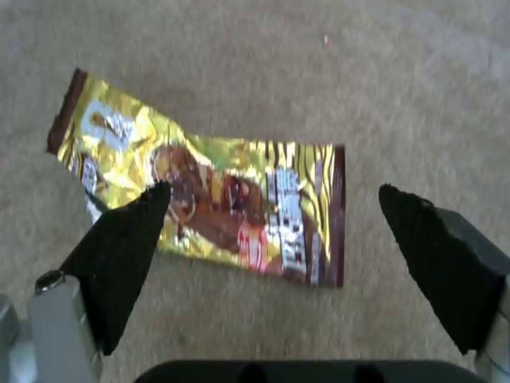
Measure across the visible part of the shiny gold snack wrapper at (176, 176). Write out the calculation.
Real span ≈ 20.6 cm
Edge pixels: (48, 139), (344, 225)
Span in pixels = √((344 - 48)² + (225 - 139)²) = 308 px
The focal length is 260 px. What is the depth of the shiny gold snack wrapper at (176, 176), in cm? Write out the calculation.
Depth = focal length · real span / span in pixels = 260 · 20.6 / 308 = 17.4 cm
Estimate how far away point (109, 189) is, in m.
0.17
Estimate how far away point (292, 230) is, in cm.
18.5
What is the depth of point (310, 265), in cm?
17.8
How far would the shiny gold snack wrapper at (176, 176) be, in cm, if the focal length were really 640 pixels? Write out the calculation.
Depth = focal length · real span / span in pixels = 640 · 20.6 / 308 = 42.8 cm
